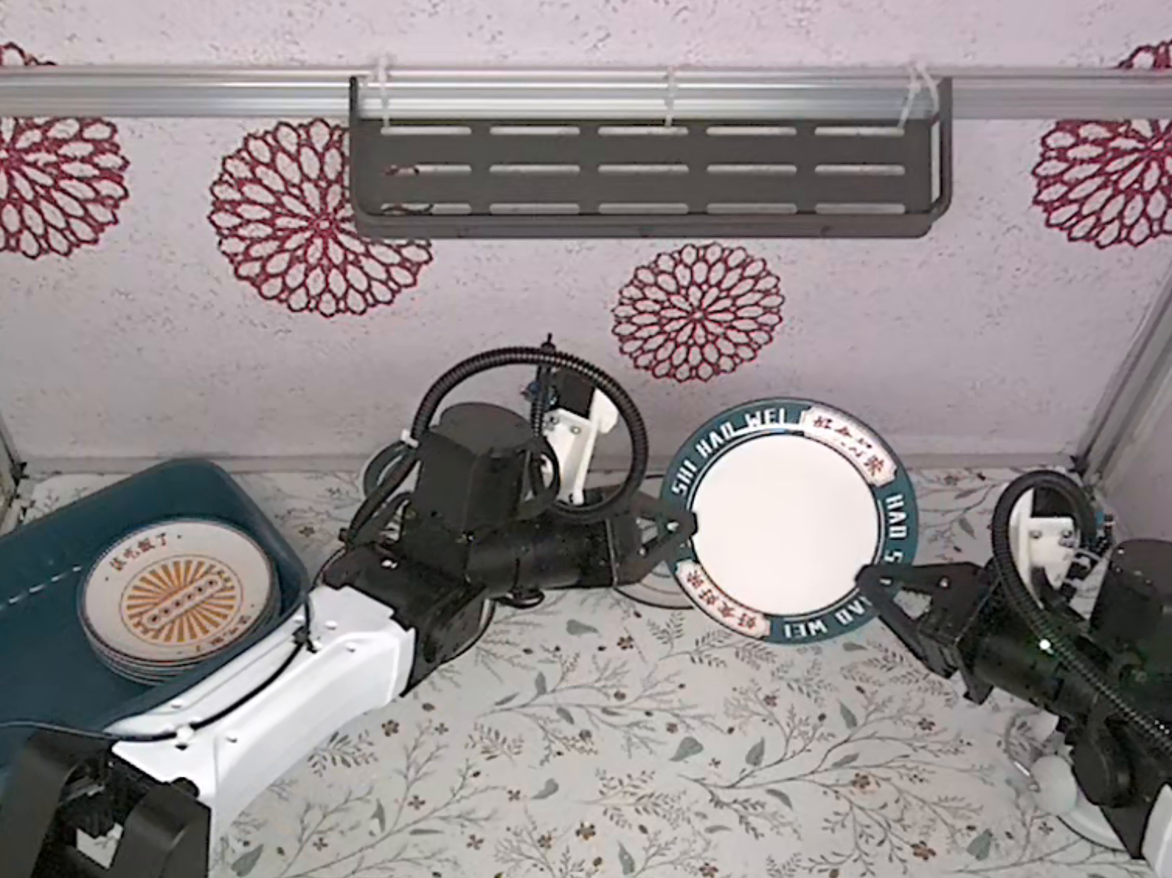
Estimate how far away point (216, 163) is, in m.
1.023
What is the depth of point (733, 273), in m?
1.124
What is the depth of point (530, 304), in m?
1.146
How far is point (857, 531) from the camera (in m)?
0.821
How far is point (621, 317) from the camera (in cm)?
116.2
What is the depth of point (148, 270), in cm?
109.8
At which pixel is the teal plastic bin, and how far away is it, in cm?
(72, 621), 105.2 cm
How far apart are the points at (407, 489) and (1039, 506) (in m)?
0.418
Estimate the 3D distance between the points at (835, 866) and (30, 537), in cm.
78.2
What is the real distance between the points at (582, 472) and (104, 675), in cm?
52.4
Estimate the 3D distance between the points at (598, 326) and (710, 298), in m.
0.114
